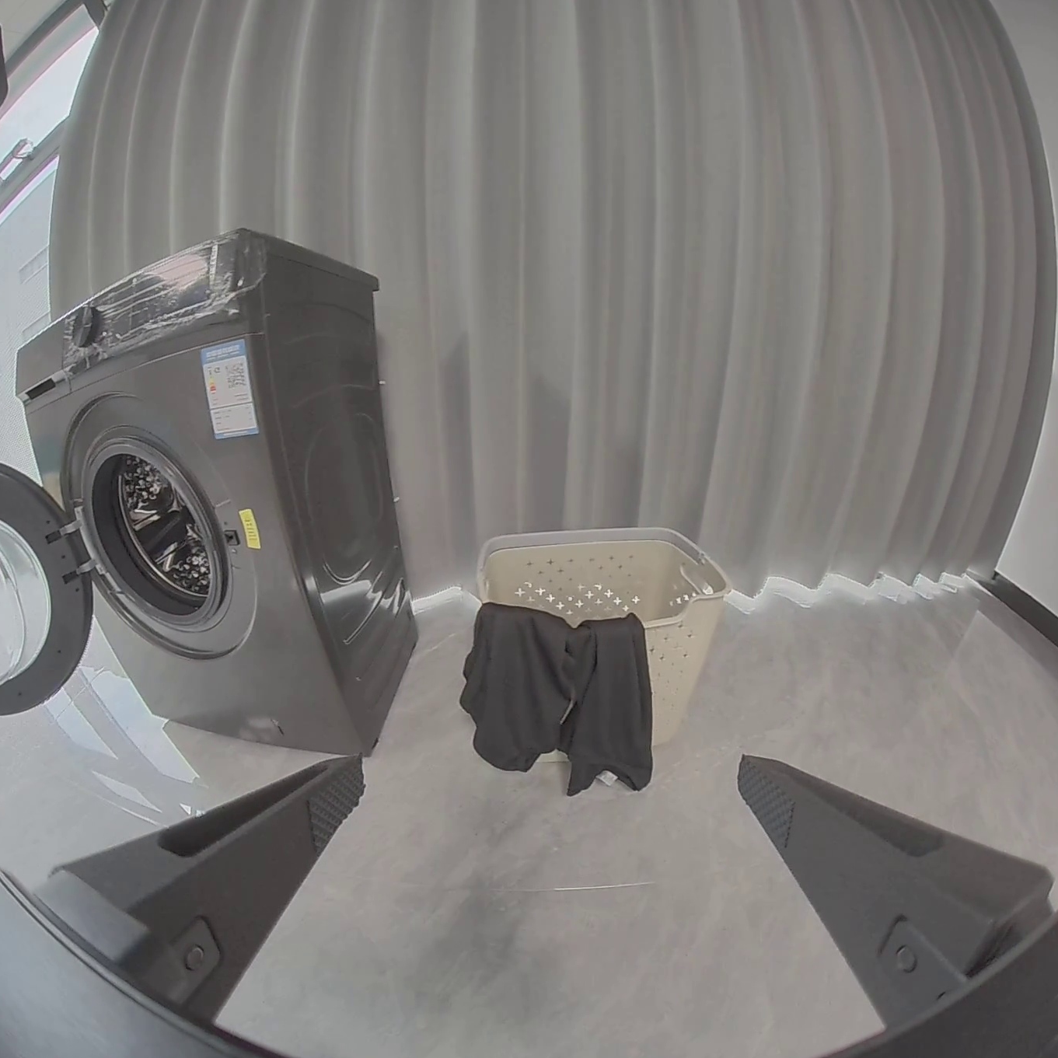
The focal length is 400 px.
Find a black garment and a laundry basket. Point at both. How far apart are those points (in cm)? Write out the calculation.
Black garment: at (547, 684), depth ≈ 54.6 cm
Laundry basket: at (656, 577), depth ≈ 79.6 cm
Difference across the image ≈ 26.2 cm
Depth difference = 79.6 - 54.6 = 25.0 cm
Total distance = sqrt(difference across the image^2 + depth difference^2) = sqrt(26.2^2 + 25.0^2) = 36.2 cm
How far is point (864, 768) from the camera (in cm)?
61.0
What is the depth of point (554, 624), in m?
0.52
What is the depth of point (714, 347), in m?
0.86
